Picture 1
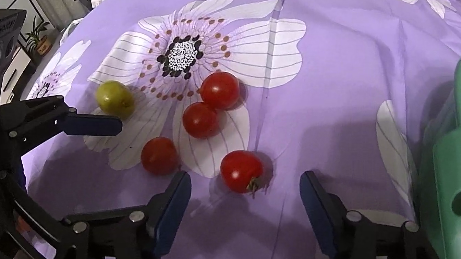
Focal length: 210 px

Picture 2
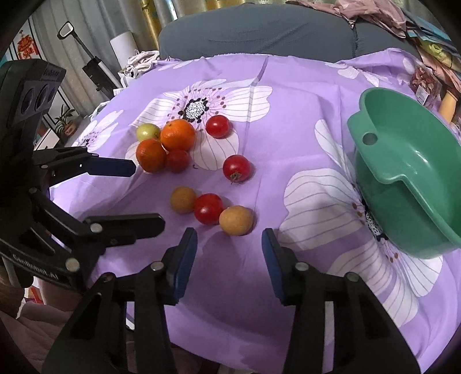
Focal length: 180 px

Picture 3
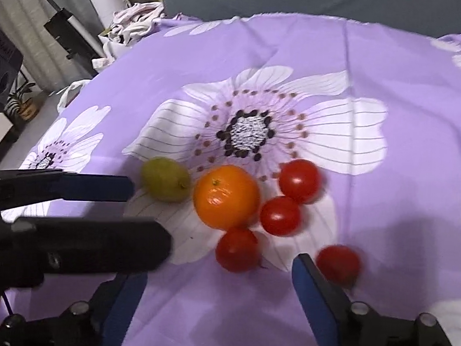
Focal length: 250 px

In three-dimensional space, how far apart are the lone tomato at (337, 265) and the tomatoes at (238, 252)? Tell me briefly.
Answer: The distance is about 6.0 cm.
